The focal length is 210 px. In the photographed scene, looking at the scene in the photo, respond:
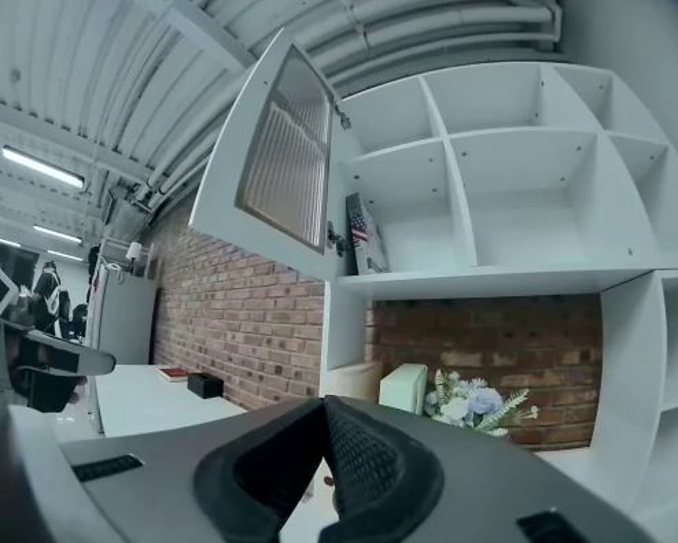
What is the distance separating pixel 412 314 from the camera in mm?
639

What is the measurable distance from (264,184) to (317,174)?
0.564ft

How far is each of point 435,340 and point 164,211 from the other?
3408 millimetres

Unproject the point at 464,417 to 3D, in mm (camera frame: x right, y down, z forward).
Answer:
(216, 239, 271)

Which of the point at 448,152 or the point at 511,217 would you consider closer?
the point at 448,152

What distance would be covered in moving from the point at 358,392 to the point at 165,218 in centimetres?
310.5

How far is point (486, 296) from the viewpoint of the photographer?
51.4cm

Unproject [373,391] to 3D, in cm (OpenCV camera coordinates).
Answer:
(8.4, 27.6, 43.2)

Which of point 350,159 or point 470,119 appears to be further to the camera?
point 470,119

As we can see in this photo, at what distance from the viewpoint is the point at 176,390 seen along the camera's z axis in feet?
2.800

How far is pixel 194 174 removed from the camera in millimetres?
1876

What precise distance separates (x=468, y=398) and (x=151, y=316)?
2375 millimetres

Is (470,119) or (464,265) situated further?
(470,119)

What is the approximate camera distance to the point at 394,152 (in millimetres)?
472

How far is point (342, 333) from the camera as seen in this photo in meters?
0.473

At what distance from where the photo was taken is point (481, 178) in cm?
50.9

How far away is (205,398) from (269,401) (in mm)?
393

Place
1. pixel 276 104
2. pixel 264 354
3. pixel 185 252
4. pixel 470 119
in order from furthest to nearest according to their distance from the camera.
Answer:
pixel 185 252
pixel 264 354
pixel 470 119
pixel 276 104

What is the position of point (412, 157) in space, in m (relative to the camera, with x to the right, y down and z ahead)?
(0.182, -0.286, 0.478)

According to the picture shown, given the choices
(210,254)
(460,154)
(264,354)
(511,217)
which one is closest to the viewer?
(460,154)

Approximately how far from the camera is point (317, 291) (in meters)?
0.825

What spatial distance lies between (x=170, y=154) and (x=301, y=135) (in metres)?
1.846

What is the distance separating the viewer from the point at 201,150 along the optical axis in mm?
1406
